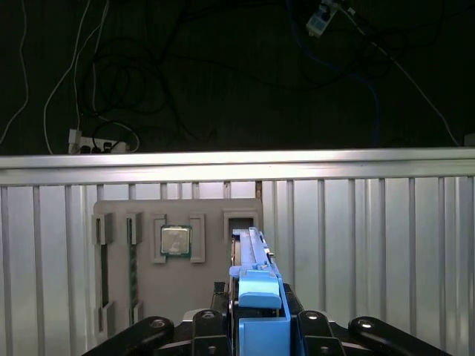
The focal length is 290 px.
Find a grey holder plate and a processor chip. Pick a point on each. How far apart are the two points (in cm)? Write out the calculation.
Grey holder plate: pixel (148, 289), depth: about 35.9 cm
Processor chip: pixel (175, 241), depth: about 34.9 cm
Gap in the image plane: about 7.1 cm
Depth gap = 35.9 - 34.9 = 1.0 cm
Total distance = sqrt(gap in the image plane^2 + depth gap^2) = sqrt(7.1^2 + 1.0^2) = 7.2 cm
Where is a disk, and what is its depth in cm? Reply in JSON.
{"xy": [249, 256], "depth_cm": 17.6}
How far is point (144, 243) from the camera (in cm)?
35.7
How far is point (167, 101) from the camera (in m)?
1.19
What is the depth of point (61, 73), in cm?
117.9
